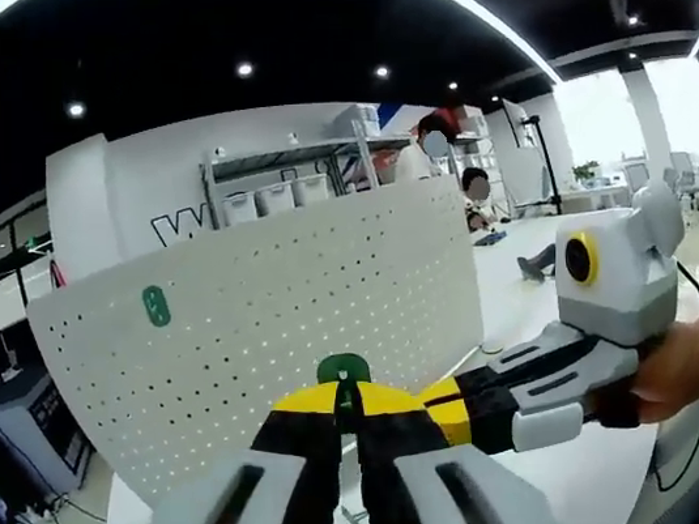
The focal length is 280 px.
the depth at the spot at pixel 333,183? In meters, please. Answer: Around 3.093 meters
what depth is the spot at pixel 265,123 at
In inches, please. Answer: Around 106.0 inches
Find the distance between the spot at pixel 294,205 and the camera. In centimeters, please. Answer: Around 234.7 centimeters
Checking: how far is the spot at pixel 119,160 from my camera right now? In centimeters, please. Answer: Around 185.7 centimeters
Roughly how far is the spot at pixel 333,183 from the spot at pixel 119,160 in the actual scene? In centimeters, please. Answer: Around 240.7 centimeters
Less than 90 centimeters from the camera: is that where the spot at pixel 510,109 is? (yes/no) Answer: No
